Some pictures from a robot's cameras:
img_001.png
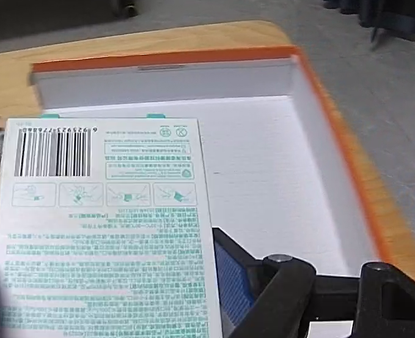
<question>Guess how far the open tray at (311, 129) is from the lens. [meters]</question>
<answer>0.335</answer>
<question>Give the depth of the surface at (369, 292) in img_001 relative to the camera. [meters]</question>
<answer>0.085</answer>
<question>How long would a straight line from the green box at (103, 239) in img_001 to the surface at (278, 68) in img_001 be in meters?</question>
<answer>0.287</answer>
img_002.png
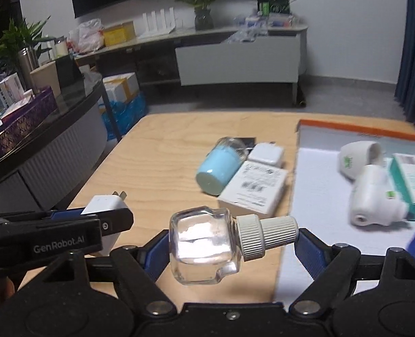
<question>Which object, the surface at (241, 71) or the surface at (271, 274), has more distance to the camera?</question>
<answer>surface at (241, 71)</answer>
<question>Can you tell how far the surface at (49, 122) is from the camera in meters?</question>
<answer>0.492</answer>
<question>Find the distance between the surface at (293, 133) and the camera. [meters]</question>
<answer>0.411</answer>
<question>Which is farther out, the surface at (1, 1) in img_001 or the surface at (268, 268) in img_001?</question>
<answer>surface at (1, 1) in img_001</answer>
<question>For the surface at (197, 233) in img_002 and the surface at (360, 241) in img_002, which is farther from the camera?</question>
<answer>surface at (360, 241) in img_002</answer>
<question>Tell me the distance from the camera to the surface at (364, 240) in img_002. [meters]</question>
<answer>0.220</answer>
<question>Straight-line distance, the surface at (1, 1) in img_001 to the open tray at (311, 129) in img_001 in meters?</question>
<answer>1.551</answer>
